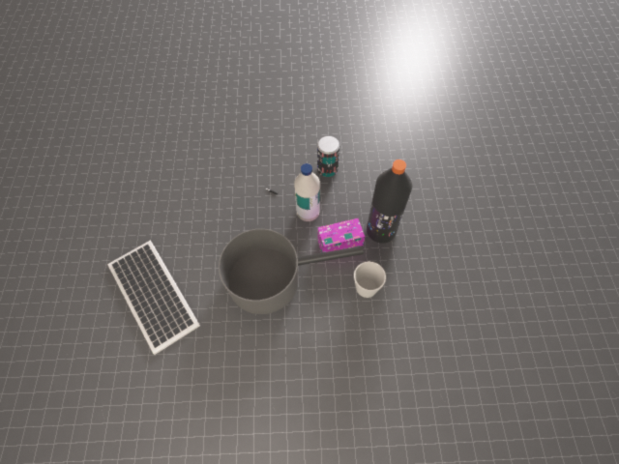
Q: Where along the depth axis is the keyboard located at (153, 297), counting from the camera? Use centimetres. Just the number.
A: 114.0
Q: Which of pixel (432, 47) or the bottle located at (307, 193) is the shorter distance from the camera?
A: bottle located at (307, 193)
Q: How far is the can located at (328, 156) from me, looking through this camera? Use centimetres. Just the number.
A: 123.5
